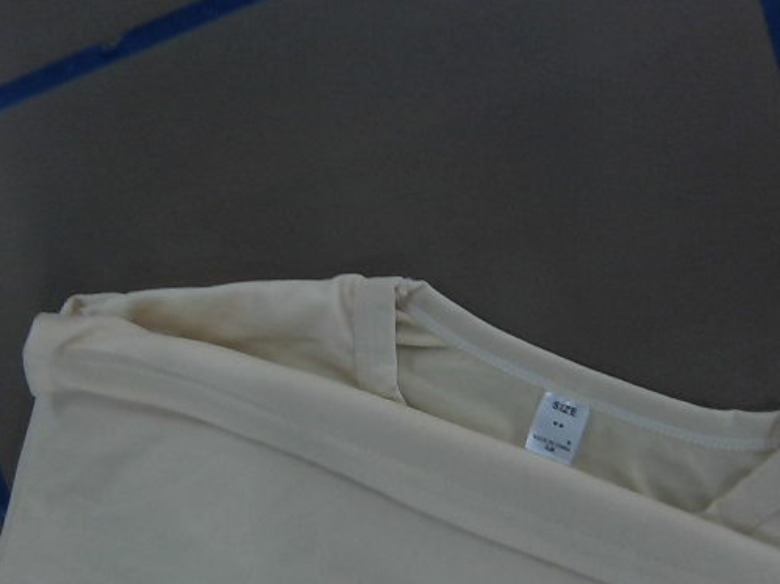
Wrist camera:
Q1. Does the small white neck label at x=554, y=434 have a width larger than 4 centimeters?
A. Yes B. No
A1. B. No

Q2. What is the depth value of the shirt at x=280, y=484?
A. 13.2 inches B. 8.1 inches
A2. A. 13.2 inches

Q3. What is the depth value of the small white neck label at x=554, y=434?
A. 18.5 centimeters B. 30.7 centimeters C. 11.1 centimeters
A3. B. 30.7 centimeters

